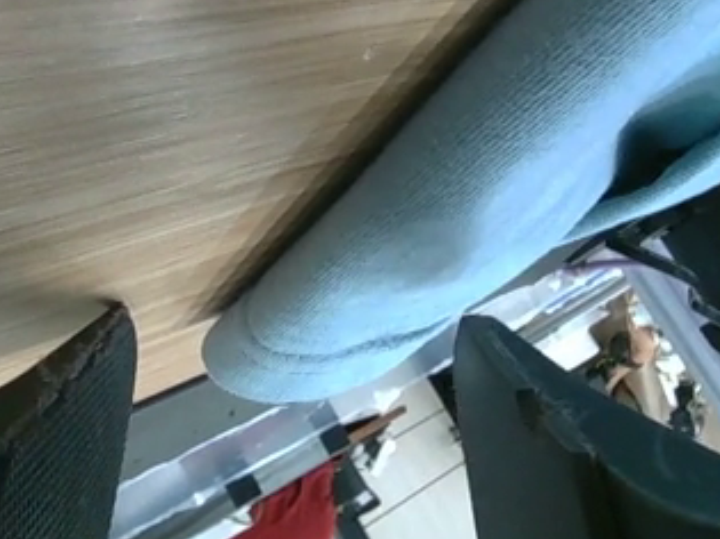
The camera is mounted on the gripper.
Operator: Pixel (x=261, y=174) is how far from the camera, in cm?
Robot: 12.2 centimetres.
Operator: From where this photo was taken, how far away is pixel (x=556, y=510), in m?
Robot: 0.090 metres.
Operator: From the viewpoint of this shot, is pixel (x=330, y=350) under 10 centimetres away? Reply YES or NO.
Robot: NO.
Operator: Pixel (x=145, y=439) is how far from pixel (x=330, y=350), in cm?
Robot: 12.9 centimetres.
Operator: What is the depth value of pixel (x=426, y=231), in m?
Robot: 0.133 metres.
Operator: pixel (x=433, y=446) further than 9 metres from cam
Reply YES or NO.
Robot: NO.
